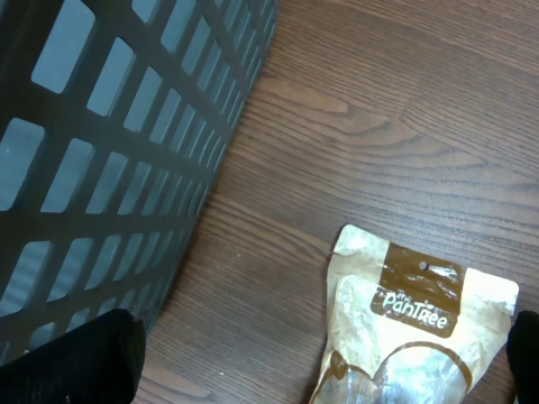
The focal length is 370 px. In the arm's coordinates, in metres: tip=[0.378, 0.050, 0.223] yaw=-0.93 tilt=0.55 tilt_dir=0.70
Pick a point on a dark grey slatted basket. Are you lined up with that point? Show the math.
Dark grey slatted basket: at (103, 83)
Going straight down, the gripper lands at: (321, 266)
Offset right in the image ≈ -0.073 m
Offset up in the image ≈ 0.077 m
Image right, in the arm's axes = (cos(yaw), sin(yaw)) = (cos(-0.93), sin(-0.93)) = (0.598, -0.802)
Image up, in the arm's axes = (-sin(yaw), cos(yaw)) = (0.802, 0.598)
Move = offset right × image right + offset up × image up = -0.073 × (0.598, -0.802) + 0.077 × (0.802, 0.598) = (0.018, 0.105) m
Target = tip + move = (0.378, 0.050) + (0.018, 0.105) = (0.396, 0.155) m
Distance to move = √(0.018² + 0.105²) = 0.107 m
Lined up (within 0.02 m)? 0.107 ≥ 0.02, so no
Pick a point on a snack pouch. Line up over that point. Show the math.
Snack pouch: at (420, 310)
Going straight down, the gripper lands at: (321, 266)
Offset right in the image ≈ 0.082 m
Offset up in the image ≈ -0.034 m
Image right, in the arm's axes = (cos(yaw), sin(yaw)) = (cos(-0.93), sin(-0.93)) = (0.598, -0.802)
Image up, in the arm's axes = (-sin(yaw), cos(yaw)) = (0.802, 0.598)
Move = offset right × image right + offset up × image up = 0.082 × (0.598, -0.802) + (-0.034) × (0.802, 0.598) = (0.022, -0.086) m
Target = tip + move = (0.378, 0.050) + (0.022, -0.086) = (0.400, -0.036) m
Distance to move = √(0.022² + (-0.086)²) = 0.089 m
Lined up already (within 0.02 m)? 0.089 ≥ 0.02, so no
